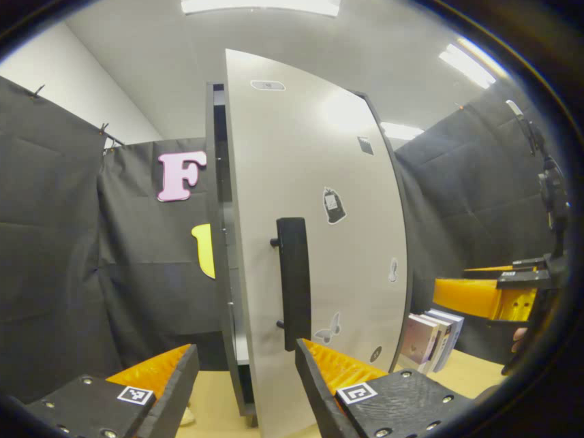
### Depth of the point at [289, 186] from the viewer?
Close to 29.9 cm.

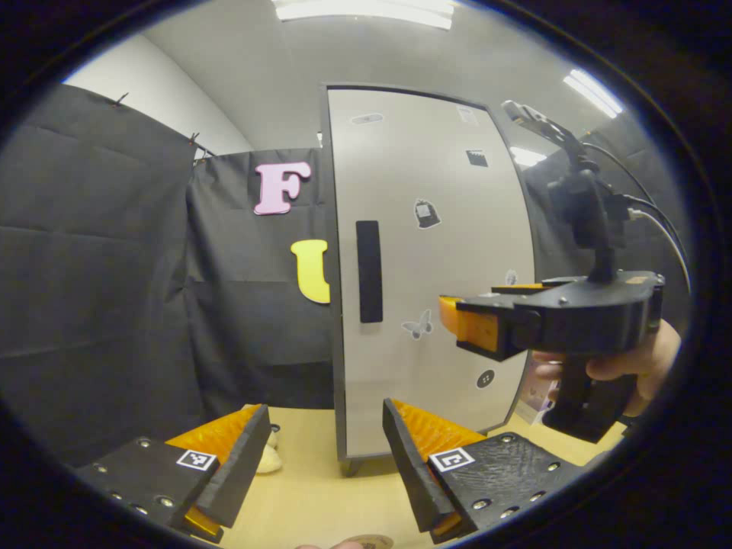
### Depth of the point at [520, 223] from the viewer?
Close to 39.7 cm.

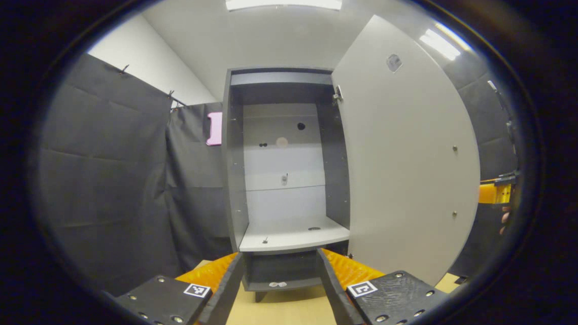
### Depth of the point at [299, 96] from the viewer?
Close to 67.3 cm.

